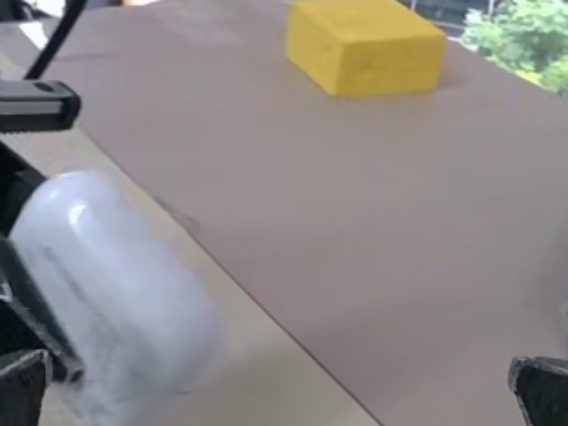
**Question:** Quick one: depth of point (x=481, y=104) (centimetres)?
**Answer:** Estimated at 58.1 cm.

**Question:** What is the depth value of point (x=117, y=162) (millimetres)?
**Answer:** Somewhere near 455 mm.

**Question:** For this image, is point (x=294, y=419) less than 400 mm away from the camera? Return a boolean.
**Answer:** true

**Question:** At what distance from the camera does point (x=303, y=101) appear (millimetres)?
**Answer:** About 554 mm.

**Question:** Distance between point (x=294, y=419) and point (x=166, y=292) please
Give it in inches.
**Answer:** Best guess: 7.7 in.

